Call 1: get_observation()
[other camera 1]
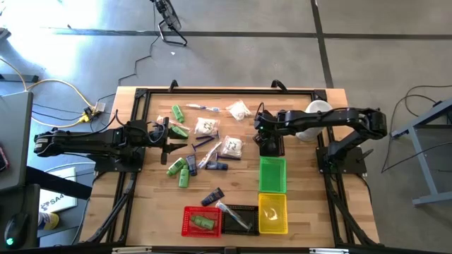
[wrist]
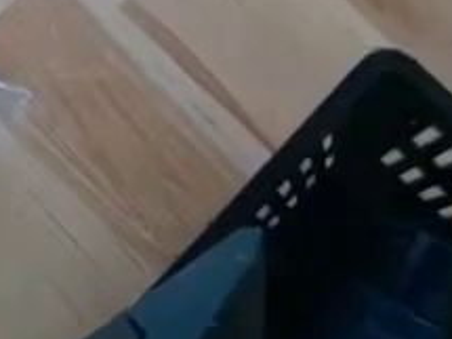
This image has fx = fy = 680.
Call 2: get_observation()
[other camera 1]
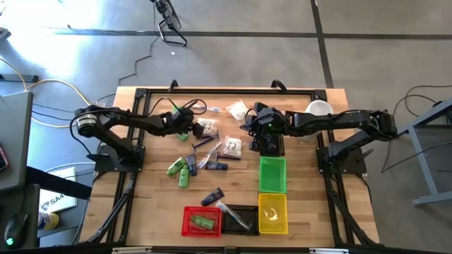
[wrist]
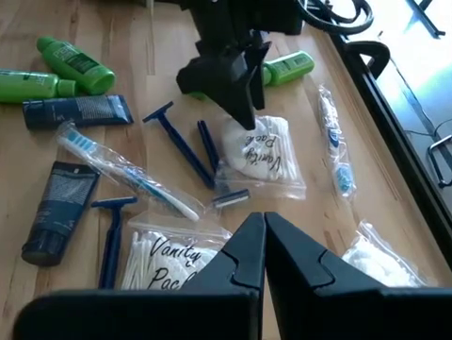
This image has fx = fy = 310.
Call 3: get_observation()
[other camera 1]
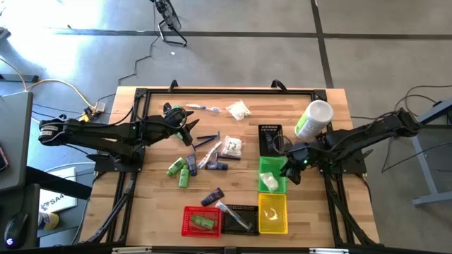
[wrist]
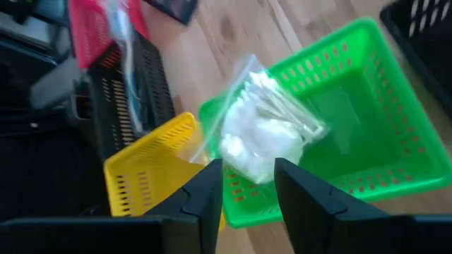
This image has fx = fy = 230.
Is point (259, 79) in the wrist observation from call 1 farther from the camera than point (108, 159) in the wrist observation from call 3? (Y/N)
N

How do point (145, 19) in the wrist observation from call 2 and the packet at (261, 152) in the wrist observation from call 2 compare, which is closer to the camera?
the packet at (261, 152) in the wrist observation from call 2

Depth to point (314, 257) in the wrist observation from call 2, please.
2.7 in

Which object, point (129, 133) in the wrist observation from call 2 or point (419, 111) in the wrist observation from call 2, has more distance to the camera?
point (419, 111) in the wrist observation from call 2

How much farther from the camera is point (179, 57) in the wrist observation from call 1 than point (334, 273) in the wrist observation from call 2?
5.2 in

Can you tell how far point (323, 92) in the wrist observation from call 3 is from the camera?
8.4 in

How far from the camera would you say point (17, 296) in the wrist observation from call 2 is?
9.5 in

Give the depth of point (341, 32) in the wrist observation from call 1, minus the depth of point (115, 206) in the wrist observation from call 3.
-3.4 in

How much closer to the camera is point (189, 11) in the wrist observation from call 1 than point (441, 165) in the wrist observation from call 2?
57.1 in

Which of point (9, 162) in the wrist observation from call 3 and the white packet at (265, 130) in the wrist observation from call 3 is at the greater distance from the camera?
point (9, 162) in the wrist observation from call 3

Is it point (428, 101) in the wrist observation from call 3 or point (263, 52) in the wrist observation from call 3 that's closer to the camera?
point (428, 101) in the wrist observation from call 3

